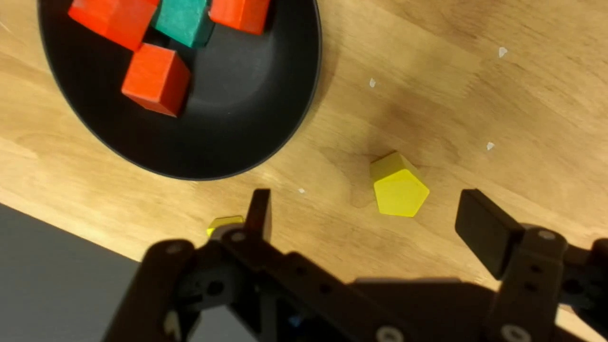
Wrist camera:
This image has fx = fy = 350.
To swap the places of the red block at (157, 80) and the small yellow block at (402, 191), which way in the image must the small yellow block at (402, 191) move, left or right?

left

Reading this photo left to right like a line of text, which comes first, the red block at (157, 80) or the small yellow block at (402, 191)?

the red block

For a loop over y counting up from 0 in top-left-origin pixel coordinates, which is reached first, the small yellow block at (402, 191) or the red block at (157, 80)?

the red block

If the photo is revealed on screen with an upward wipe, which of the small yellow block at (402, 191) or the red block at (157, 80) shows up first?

the small yellow block

